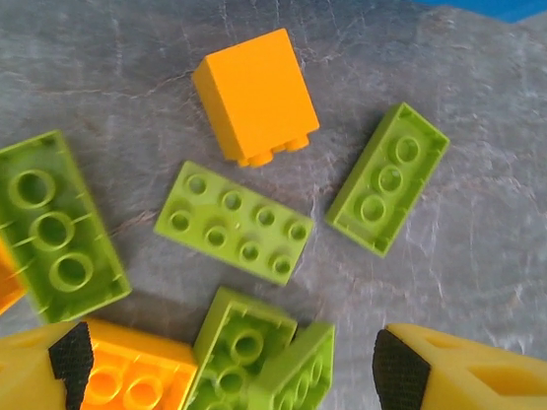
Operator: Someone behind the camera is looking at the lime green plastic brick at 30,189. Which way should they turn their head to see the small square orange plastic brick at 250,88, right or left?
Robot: right
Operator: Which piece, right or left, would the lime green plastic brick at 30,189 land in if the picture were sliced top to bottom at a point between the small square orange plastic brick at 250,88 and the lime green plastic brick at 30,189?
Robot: left
